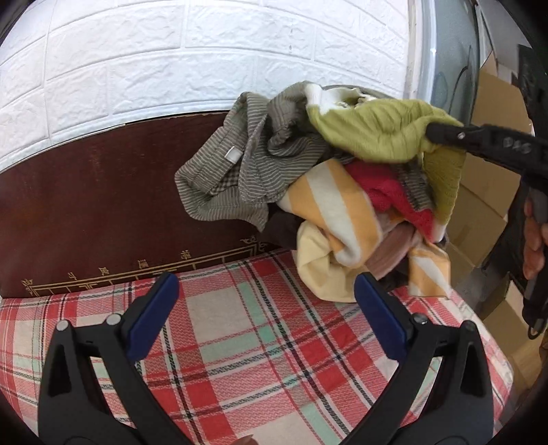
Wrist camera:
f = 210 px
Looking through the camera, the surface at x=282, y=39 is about 0.22m away.
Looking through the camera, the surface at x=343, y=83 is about 0.31m away.
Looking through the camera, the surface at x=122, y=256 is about 0.27m away.
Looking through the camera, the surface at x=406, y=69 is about 0.34m away.
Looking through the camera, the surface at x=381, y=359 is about 0.22m away.
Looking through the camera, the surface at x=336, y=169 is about 0.21m away.
